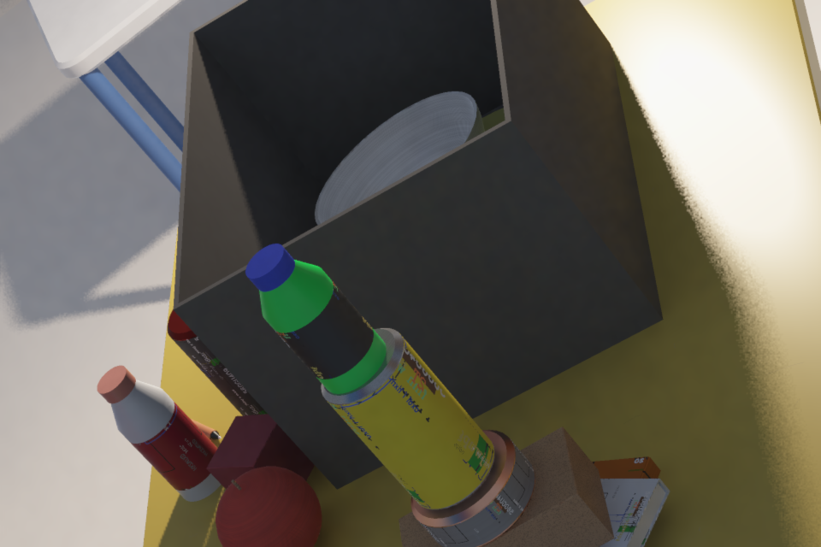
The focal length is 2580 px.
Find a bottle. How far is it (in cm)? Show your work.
Position in the image: (161, 432)
Edges: (105, 373), (215, 489)
Apparent size = √((215 − 105)² + (489 − 373)²) = 160 px
Physical size ≈ 13.7 cm
Distance = focal length × physical size / apparent size = 2580 × 13.7 / 160 = 220.9 cm
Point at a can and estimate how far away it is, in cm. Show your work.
Position in the image: (416, 428)
Edges: (374, 455), (447, 390)
Apparent size = √((447 − 374)² + (455 − 390)²) = 98 px
Physical size ≈ 6.5 cm
Distance = focal length × physical size / apparent size = 2580 × 6.5 / 98 = 171.1 cm
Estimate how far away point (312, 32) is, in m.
2.263
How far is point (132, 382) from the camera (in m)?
2.107
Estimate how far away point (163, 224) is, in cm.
403.7
